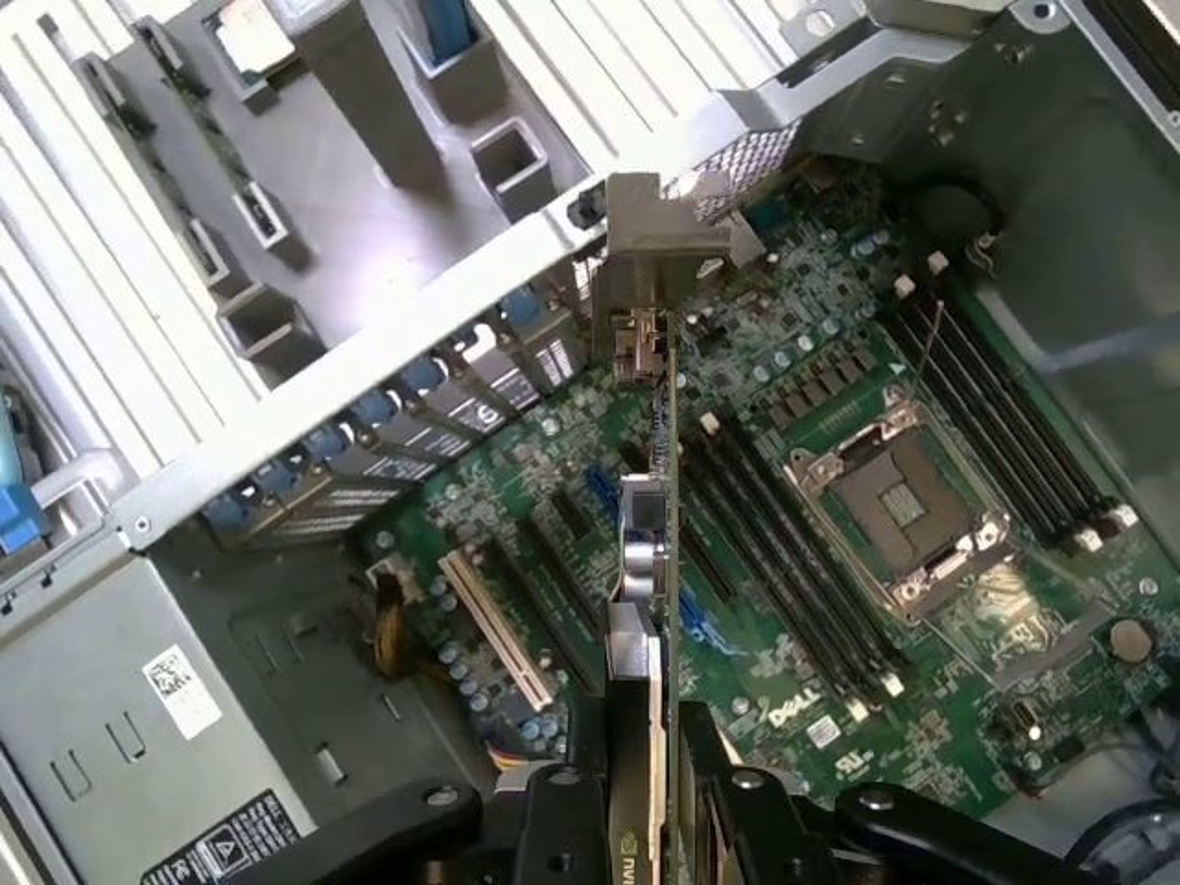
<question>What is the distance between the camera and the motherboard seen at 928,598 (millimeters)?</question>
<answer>341 millimeters.</answer>
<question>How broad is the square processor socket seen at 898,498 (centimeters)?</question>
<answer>4.7 centimeters.</answer>
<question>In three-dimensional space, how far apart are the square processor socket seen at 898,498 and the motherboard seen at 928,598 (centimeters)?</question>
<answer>4.9 centimeters.</answer>
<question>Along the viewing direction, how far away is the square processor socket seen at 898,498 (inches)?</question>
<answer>13.9 inches.</answer>
